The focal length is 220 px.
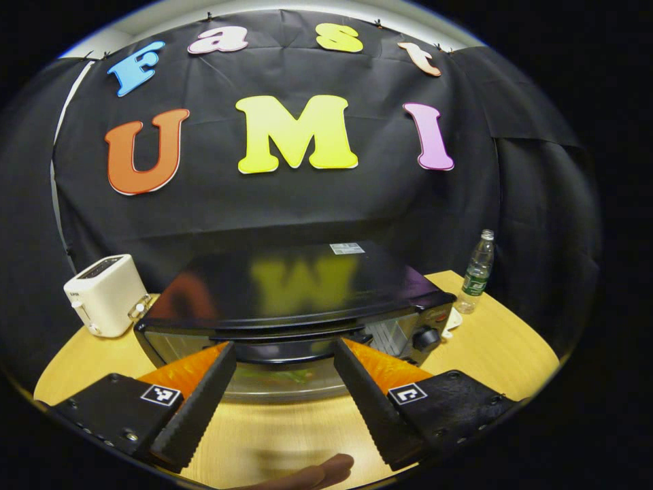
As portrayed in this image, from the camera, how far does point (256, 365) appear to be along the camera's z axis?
126mm

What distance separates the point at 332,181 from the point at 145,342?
551 mm

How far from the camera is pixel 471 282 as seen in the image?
37.4 cm

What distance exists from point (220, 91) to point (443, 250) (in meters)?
0.924

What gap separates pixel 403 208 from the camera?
62.8 cm

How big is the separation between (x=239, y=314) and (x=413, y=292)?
0.161 metres

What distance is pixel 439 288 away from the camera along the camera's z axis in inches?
7.97

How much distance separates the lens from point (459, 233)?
0.725 metres

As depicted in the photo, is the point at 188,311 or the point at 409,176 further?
the point at 409,176

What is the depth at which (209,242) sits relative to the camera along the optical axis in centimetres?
51.8

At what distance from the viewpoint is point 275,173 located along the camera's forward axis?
51.4cm

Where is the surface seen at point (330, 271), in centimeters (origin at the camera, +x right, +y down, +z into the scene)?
(0.6, 3.5, 24.7)

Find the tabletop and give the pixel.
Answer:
(291, 429)

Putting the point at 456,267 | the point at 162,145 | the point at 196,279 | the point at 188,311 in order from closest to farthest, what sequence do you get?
the point at 188,311 → the point at 196,279 → the point at 162,145 → the point at 456,267

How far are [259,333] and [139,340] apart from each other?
0.124 meters

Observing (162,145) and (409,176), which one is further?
(409,176)

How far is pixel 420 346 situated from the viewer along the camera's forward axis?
0.609 ft

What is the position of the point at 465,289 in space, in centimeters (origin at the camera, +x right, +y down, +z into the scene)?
(30.4, 10.3, 38.8)

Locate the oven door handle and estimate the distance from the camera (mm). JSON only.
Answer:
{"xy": [291, 335], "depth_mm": 148}
